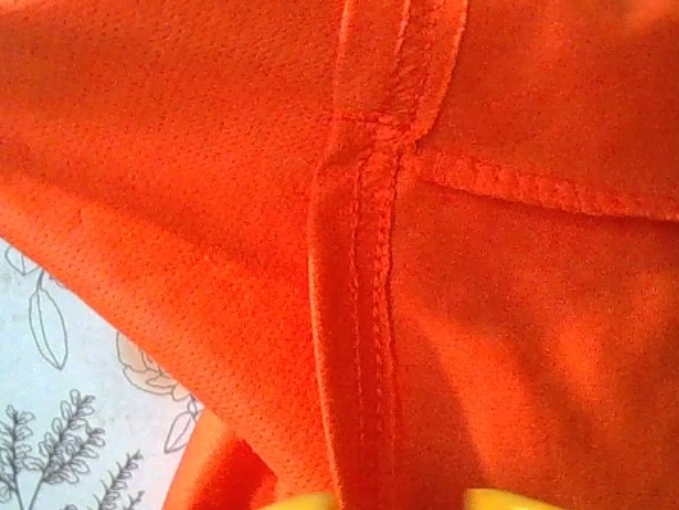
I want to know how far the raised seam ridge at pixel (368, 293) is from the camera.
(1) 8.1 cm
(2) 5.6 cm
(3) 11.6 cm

(3)

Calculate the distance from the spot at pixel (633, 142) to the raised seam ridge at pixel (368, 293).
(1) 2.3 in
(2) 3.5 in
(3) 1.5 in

(1)

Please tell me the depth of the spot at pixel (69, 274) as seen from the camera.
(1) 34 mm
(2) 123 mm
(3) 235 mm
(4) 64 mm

(2)

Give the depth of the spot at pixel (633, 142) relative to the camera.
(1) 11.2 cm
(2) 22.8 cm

(1)

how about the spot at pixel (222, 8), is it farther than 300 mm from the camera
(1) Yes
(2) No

(2)

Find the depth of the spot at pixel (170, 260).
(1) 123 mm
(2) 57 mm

(1)

